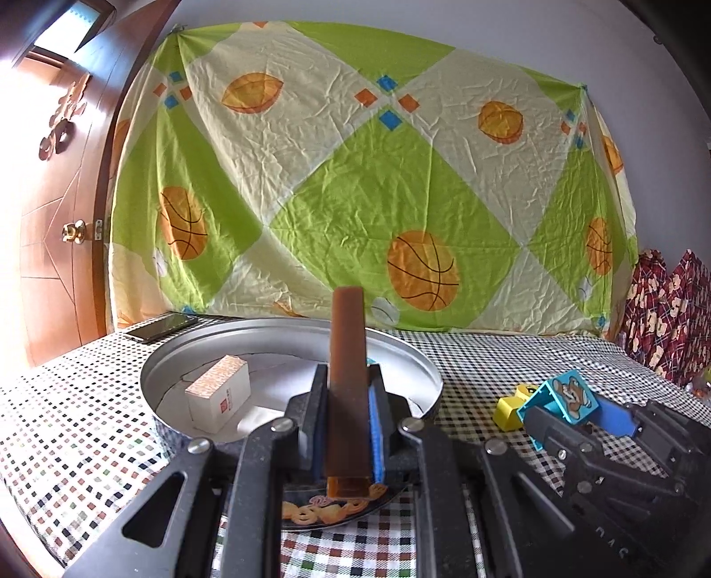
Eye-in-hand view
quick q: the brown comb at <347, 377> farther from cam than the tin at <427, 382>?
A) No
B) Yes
A)
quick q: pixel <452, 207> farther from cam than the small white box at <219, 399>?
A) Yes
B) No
A)
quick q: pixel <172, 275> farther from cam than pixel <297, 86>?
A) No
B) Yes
B)
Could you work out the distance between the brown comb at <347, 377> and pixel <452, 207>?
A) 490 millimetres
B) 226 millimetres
A)
